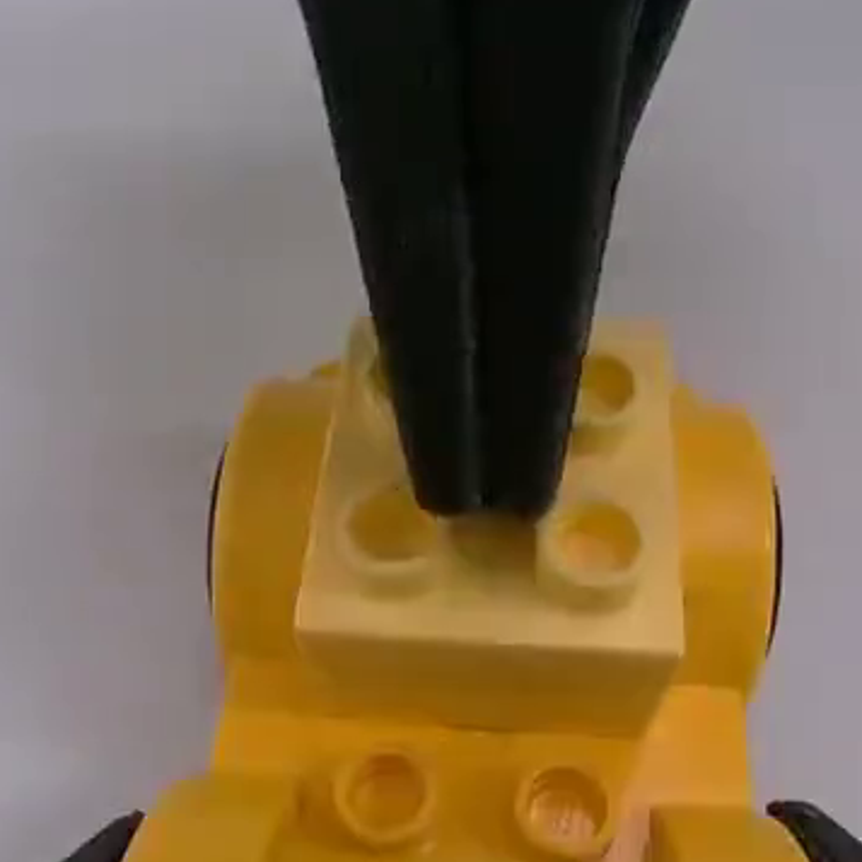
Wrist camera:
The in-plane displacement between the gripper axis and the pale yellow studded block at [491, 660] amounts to zero centimetres to the right and three centimetres up.
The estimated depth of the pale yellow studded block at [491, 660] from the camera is eight centimetres.
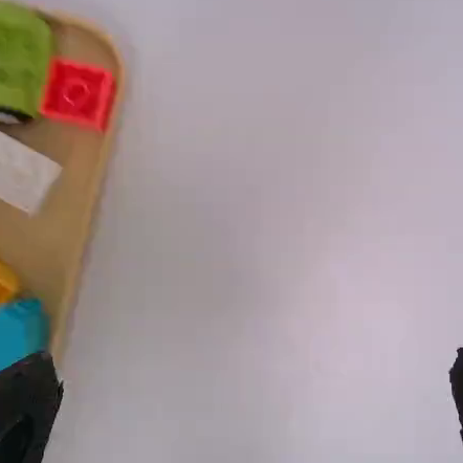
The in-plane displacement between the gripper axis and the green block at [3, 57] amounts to fourteen centimetres to the left and six centimetres up.
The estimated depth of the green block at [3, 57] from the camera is twenty-two centimetres.
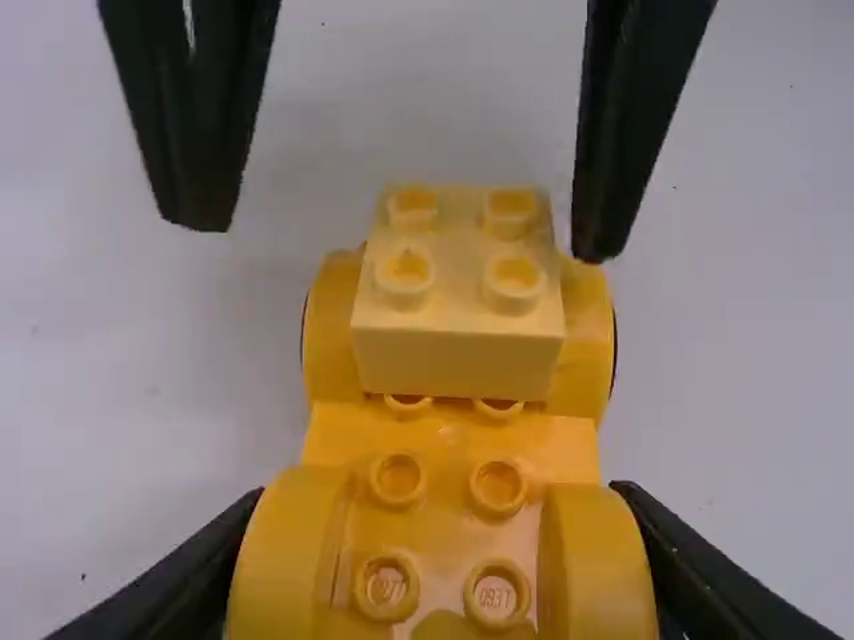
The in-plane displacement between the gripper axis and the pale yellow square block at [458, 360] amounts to zero centimetres to the right and three centimetres up.
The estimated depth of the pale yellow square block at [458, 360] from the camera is eight centimetres.
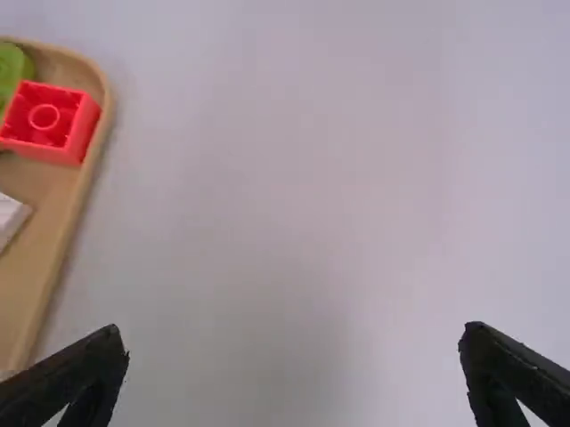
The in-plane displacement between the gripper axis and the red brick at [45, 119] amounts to twelve centimetres to the left and four centimetres up.
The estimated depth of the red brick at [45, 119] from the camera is sixteen centimetres.
